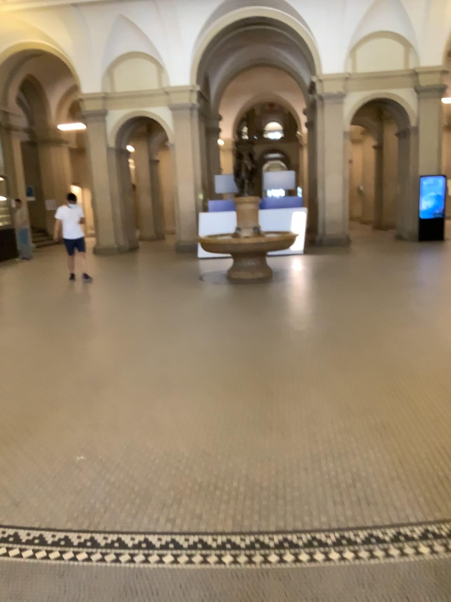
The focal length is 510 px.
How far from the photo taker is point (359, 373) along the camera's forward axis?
414 centimetres

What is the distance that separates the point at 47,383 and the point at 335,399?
2.37m

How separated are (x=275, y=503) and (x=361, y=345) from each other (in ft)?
8.85

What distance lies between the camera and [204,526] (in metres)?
2.28

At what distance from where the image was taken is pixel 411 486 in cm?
252

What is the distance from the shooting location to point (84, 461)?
116 inches

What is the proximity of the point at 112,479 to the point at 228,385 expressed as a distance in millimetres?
1469

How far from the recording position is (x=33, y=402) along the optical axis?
3.86 meters

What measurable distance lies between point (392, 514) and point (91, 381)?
2730 mm

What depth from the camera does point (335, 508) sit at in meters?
2.38

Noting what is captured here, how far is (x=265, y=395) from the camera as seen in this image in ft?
12.5

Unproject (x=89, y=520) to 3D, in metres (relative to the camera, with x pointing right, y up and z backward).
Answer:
(-0.65, -1.04, -2.39)

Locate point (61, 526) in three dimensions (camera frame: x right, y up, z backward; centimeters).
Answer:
(-77, -106, -235)

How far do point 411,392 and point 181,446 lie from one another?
1752 millimetres

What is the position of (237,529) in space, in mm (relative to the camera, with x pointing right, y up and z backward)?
(48, -1024, -2260)

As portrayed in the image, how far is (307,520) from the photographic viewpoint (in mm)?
2307

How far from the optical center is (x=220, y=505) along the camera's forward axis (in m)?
2.44
